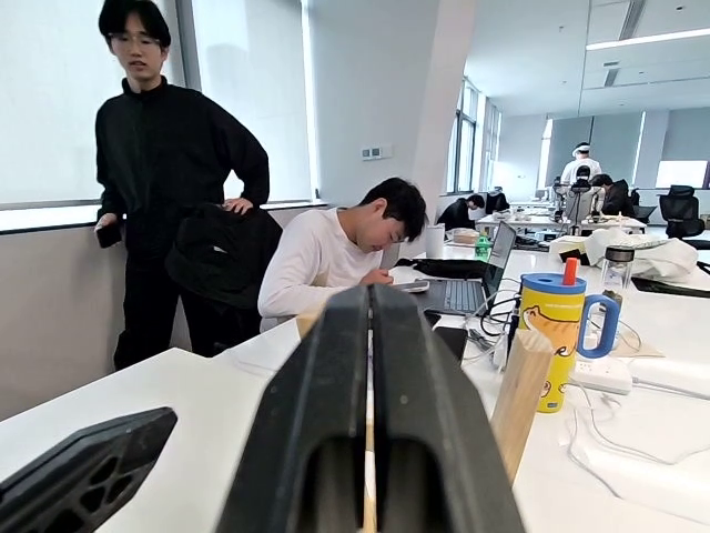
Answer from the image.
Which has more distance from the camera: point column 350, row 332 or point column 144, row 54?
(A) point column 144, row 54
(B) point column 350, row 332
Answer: (A)
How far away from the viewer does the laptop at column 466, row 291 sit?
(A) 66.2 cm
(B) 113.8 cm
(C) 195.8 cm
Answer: (B)
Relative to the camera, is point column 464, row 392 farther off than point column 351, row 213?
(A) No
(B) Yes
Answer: (A)
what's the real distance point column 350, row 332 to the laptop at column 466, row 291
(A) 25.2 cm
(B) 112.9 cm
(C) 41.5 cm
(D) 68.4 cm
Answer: (B)
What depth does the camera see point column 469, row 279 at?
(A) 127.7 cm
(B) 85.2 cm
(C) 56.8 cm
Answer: (A)
